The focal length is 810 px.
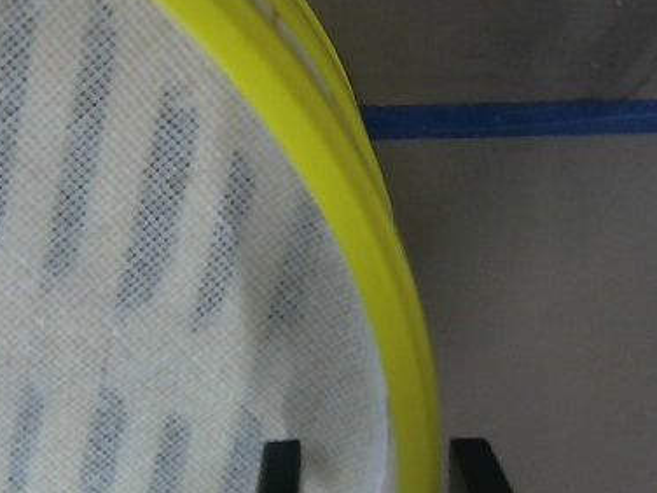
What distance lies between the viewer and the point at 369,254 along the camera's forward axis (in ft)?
0.380

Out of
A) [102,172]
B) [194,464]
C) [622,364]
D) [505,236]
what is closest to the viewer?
[102,172]

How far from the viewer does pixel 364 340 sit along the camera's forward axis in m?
0.141

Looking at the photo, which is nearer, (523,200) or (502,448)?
(523,200)

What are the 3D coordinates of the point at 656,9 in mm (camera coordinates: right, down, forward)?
(89, -64, 216)

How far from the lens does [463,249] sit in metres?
0.243

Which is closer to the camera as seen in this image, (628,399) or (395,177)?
(395,177)

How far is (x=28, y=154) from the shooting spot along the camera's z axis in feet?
0.434

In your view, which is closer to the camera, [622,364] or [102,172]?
[102,172]

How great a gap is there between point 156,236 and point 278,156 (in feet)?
0.086

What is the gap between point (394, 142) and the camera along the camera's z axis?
0.228 m

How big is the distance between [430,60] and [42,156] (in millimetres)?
120

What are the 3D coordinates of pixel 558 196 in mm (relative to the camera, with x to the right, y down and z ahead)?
(67, -15, 237)

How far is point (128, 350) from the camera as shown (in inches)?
5.86

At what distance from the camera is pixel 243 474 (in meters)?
0.161

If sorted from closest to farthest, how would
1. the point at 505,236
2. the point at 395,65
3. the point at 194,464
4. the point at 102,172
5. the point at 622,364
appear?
the point at 102,172 → the point at 194,464 → the point at 395,65 → the point at 505,236 → the point at 622,364

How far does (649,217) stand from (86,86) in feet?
0.581

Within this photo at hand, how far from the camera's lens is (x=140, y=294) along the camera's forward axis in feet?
0.473

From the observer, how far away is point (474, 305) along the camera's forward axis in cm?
25.0

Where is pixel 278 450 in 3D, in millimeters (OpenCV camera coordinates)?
(-9, 38, 155)

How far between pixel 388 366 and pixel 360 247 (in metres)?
0.018

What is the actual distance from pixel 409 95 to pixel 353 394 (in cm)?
10.3

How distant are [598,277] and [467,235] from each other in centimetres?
4.4
